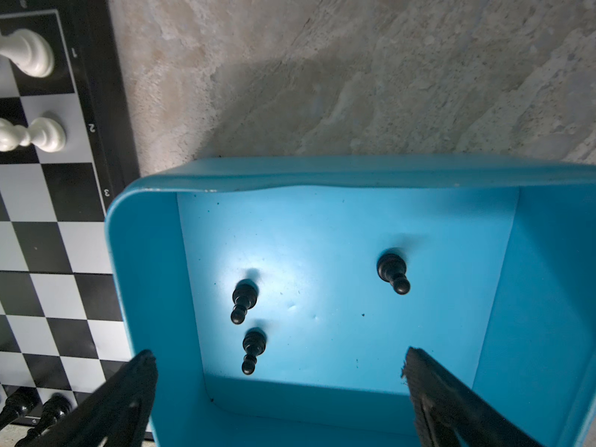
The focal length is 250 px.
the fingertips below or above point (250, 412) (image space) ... Above
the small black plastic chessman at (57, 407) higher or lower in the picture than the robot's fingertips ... Lower
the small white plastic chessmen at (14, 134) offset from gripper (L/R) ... 11.6 cm to the left
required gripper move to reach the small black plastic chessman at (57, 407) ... 16.8 cm to the left, 11.8 cm down and 5.1 cm forward
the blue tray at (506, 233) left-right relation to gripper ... Right
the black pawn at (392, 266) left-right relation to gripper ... Right
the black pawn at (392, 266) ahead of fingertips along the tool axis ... 5.0 cm
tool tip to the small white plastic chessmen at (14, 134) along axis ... 5.6 cm
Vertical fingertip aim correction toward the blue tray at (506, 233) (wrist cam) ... Up
